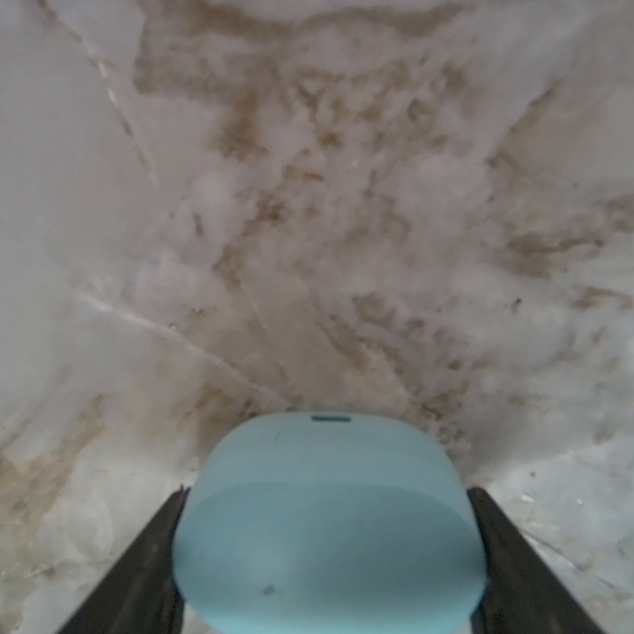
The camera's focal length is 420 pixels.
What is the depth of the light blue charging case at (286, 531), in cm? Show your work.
Actual size ≈ 5.5 cm
Endpoints: (176, 531), (478, 531)
Size in pixels = 478 - 176 = 302 px
Depth = focal length × actual size / size in pixels = 420 × 5.5 / 302 = 7.6 cm
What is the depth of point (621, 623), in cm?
11.2
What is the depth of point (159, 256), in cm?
8.9
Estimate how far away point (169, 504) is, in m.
0.087
